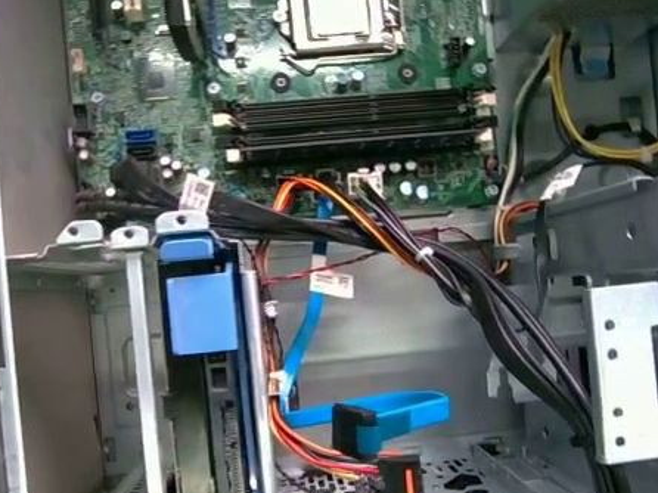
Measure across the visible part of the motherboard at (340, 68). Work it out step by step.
Actual size ≈ 24.2 cm
Endpoints: (70, 68), (490, 68)
Apparent size = 490 - 70 = 420 px
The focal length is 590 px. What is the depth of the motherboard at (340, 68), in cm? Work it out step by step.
Distance = focal length * actual size / apparent size = 590 * 24.2 / 420 = 34.0 cm
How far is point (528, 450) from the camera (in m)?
0.342
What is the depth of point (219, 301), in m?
0.197
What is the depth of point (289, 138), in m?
0.333
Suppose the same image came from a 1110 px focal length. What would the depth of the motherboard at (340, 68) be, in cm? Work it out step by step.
Distance = focal length * actual size / apparent size = 1110 * 24.2 / 420 = 64.0 cm
